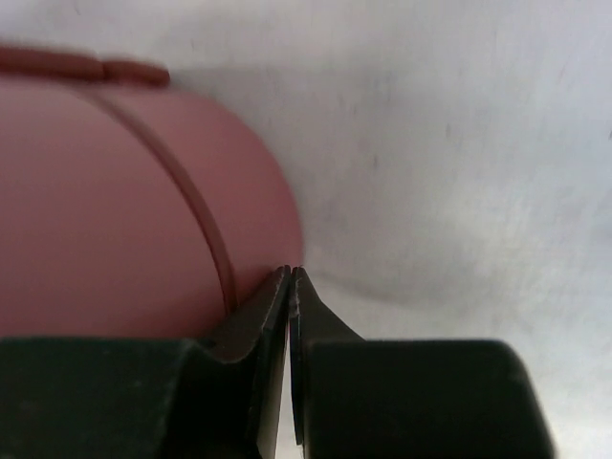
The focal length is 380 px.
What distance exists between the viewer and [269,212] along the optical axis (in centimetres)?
14.7

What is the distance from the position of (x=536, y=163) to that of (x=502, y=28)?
50 millimetres

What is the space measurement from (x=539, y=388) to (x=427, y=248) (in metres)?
0.079

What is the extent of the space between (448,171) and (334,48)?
0.221 ft

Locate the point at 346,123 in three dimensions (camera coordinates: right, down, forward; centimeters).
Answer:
(1.7, -4.7, 15.6)

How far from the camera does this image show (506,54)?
13.2 centimetres

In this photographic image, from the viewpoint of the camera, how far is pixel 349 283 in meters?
0.177

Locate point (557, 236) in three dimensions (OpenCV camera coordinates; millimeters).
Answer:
(97, 1, 143)

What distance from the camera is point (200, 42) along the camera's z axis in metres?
0.167

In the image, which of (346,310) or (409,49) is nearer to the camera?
(409,49)

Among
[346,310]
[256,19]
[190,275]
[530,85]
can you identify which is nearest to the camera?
[190,275]

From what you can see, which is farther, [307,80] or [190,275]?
[307,80]

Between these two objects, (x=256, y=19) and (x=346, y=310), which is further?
(x=346, y=310)

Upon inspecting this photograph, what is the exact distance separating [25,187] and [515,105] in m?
0.152

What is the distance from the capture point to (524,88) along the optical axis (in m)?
0.133

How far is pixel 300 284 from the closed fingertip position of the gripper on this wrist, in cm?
2.7

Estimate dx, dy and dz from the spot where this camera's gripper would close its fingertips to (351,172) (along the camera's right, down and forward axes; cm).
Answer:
(2.6, -4.4, 1.2)

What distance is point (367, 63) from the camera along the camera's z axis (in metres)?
0.147

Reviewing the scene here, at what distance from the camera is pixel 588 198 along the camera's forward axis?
13.6 cm

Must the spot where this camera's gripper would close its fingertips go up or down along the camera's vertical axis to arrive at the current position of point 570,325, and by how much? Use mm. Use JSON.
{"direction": "down", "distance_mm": 20}

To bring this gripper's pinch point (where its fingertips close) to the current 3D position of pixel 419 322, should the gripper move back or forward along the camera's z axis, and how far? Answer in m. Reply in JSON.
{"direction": "forward", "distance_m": 0.022}

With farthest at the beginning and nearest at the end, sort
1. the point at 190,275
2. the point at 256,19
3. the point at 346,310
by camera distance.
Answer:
1. the point at 346,310
2. the point at 256,19
3. the point at 190,275

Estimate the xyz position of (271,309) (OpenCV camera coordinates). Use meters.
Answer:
(-0.009, 0.020, 0.101)

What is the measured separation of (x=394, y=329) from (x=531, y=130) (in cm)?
10.1

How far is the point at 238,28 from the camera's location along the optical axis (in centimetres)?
15.9

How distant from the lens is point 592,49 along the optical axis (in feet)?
0.405
